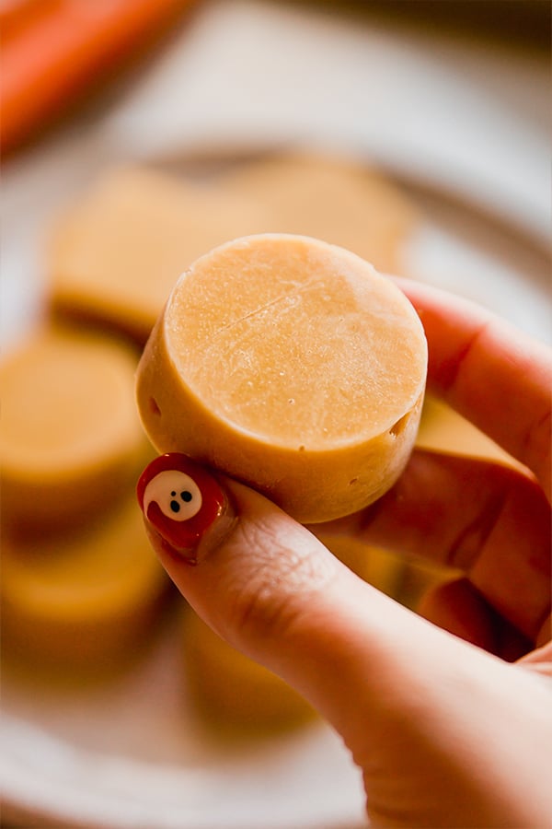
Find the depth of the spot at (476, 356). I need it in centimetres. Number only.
22.1
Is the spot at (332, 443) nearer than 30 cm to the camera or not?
yes
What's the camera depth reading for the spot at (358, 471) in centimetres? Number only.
17.8
